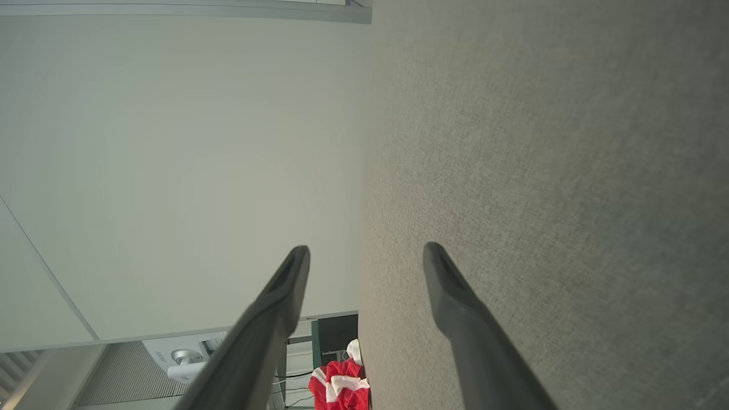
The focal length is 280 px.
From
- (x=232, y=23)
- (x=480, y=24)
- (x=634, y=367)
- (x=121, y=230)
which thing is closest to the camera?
(x=634, y=367)

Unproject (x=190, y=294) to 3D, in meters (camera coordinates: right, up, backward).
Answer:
(-0.585, -0.221, -0.940)

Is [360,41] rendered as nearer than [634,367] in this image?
No

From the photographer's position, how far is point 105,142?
65.7 cm

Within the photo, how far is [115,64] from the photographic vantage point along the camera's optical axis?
584 mm

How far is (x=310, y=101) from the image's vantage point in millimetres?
699

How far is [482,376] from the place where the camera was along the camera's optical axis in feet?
0.20

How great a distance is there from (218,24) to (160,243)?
60.7 centimetres

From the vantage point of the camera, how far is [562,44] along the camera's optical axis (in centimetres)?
10.1

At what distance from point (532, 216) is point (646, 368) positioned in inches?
2.59

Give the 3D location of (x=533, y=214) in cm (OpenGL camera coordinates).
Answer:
(7.4, 0.6, -12.3)

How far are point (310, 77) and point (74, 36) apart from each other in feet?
1.59

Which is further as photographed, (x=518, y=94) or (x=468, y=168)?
(x=468, y=168)

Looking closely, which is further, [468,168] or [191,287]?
[191,287]

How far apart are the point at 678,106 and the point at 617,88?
0.059ft

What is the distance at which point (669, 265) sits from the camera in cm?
8.2

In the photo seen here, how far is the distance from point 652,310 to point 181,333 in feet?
4.14

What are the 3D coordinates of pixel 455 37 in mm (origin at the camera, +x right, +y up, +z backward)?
(53, 111, -162)

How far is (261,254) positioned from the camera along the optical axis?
0.91 m

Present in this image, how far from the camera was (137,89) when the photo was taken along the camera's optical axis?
2.024ft

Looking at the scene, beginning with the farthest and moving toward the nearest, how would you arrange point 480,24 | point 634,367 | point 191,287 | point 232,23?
1. point 191,287
2. point 232,23
3. point 480,24
4. point 634,367

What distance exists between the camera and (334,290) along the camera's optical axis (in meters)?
1.05

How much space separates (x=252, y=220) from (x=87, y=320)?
0.69m
